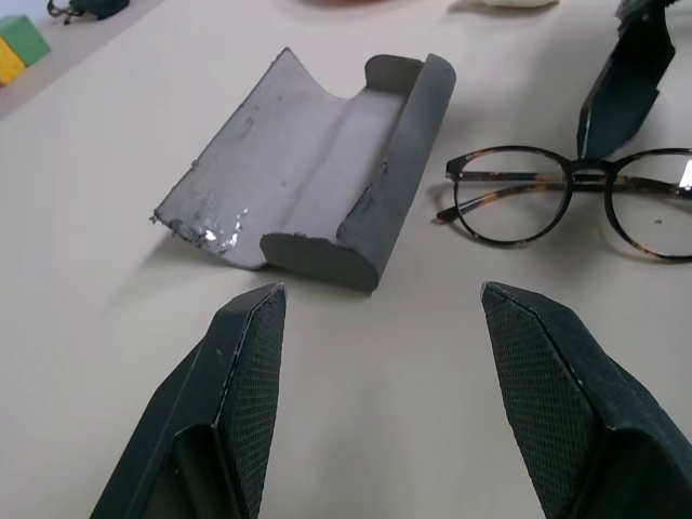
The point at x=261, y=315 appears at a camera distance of 83 mm.
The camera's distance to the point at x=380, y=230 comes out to 189 mm.
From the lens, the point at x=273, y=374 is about 90 mm away.
